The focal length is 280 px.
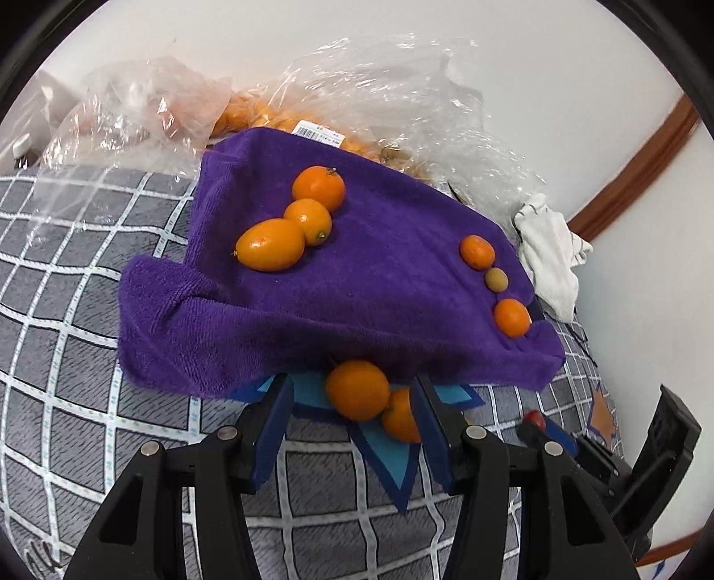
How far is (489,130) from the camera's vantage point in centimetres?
34.0

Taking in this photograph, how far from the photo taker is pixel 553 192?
442mm

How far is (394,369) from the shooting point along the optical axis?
15.0 cm

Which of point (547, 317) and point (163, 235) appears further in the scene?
point (547, 317)

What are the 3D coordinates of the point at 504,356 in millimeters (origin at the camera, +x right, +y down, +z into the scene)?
(111, 35, 176)

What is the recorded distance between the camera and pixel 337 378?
0.130 meters

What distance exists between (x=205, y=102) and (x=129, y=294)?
0.231 metres

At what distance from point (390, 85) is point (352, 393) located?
0.364 meters

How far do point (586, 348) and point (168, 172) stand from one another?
0.675 m

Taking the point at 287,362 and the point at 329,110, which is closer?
the point at 287,362

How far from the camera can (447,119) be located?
0.307 meters

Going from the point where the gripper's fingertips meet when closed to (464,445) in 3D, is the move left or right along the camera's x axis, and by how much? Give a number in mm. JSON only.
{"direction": "right", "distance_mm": 35}

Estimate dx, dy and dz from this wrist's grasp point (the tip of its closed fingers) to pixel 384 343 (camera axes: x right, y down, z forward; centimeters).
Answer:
(1.7, -1.8, 0.5)

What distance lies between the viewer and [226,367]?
110 millimetres

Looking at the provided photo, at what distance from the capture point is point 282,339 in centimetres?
11.6

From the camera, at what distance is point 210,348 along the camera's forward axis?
3.97 inches

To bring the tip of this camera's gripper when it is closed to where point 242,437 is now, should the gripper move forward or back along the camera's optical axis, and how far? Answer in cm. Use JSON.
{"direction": "back", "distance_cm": 5.8}

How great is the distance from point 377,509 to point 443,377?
93 mm

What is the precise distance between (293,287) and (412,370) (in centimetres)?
8.8

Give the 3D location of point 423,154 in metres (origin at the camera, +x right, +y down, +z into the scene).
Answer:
(0.096, -0.208, 0.318)

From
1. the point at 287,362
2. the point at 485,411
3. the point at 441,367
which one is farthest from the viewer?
the point at 485,411

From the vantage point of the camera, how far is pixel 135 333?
91mm

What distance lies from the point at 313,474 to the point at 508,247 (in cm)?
34.0

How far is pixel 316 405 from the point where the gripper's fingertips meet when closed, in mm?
26

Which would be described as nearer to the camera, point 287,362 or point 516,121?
point 287,362

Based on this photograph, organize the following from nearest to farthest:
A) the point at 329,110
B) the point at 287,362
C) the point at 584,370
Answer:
the point at 287,362 < the point at 329,110 < the point at 584,370

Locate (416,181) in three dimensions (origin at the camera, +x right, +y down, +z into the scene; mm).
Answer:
(71, -142, 276)
